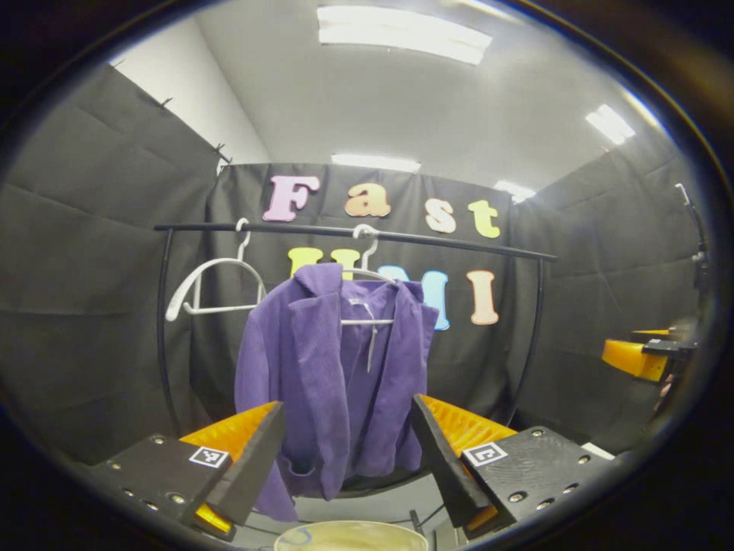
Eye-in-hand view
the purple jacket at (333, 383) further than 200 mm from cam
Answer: Yes.
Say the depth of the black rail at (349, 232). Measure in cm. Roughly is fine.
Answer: Depth: 47 cm.
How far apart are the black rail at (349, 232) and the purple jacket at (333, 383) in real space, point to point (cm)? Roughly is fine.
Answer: ~31 cm
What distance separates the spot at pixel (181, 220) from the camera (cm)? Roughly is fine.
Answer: Estimated at 95 cm.
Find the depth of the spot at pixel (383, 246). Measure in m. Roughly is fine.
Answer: Roughly 1.21 m from the viewpoint.
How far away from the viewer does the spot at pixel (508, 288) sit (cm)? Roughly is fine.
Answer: The spot at pixel (508, 288) sits about 116 cm away.
